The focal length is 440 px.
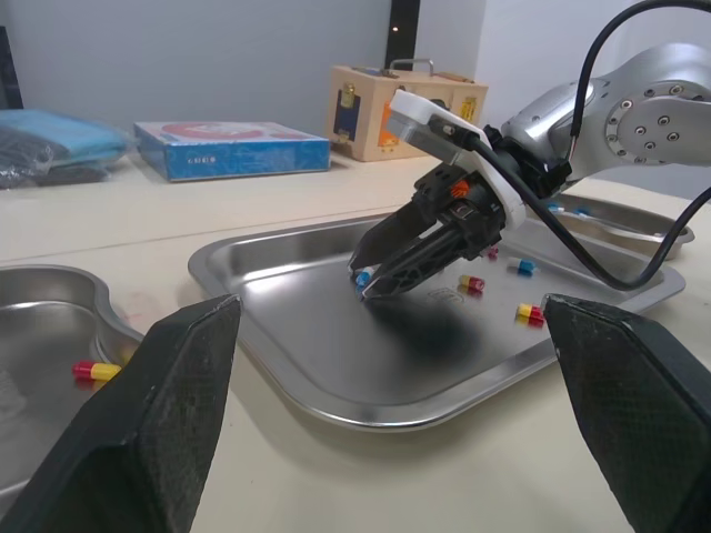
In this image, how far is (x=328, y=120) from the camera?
2.525 feet

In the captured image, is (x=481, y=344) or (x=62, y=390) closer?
(x=62, y=390)

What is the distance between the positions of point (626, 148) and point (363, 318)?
18.4 cm

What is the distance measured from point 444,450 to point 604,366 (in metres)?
0.107

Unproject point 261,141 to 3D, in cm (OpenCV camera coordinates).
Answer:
(-12.8, -16.7, 58.2)

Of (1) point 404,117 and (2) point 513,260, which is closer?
(1) point 404,117

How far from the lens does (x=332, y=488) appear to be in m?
0.151

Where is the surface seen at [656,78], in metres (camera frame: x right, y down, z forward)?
(0.162, -0.103, 0.237)

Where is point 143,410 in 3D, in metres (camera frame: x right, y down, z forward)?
(-0.029, 0.019, 0.058)

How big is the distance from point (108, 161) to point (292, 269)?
0.370m

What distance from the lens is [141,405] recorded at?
5.9 cm

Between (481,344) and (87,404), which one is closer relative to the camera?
(87,404)

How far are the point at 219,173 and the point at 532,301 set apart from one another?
1.388 feet

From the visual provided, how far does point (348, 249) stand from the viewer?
35.9cm

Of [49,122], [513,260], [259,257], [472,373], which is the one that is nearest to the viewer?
[472,373]

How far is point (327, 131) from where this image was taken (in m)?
0.779

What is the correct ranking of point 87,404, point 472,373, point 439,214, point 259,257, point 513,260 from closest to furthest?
point 87,404, point 472,373, point 439,214, point 259,257, point 513,260

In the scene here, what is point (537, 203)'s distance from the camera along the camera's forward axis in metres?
0.231

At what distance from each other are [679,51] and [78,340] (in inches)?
13.81

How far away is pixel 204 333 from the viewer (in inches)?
3.10

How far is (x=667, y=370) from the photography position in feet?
0.211

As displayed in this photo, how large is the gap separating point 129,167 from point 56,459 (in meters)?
0.631

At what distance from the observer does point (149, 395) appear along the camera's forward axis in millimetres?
60
